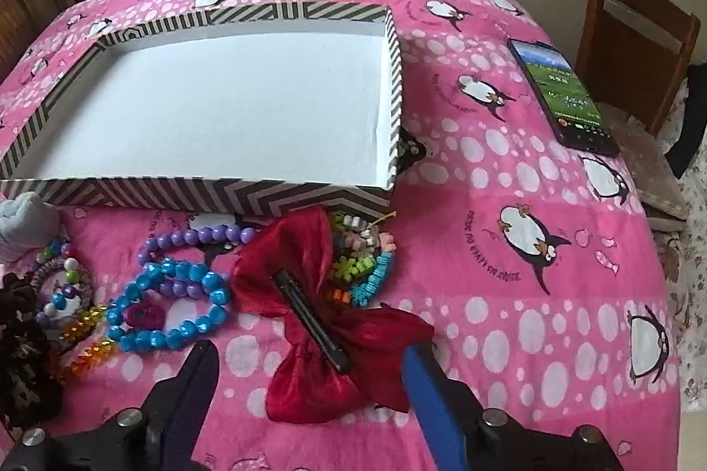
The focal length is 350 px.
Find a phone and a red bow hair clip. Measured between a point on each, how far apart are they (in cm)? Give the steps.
Phone: at (564, 95), depth ≈ 23.7 cm
Red bow hair clip: at (317, 327), depth ≈ 15.3 cm
Offset in the image plane ≈ 30.5 cm
Depth offset = 23.7 - 15.3 = 8.4 cm
Distance = √(offset in the image plane² + depth offset²) = √(30.5² + 8.4²) = 31.6 cm
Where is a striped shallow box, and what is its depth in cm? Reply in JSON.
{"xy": [199, 189], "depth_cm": 18.6}
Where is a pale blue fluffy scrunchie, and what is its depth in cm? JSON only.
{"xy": [11, 222], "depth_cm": 18.1}
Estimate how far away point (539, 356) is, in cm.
15.5
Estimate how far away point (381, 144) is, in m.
0.221
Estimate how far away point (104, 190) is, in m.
0.200
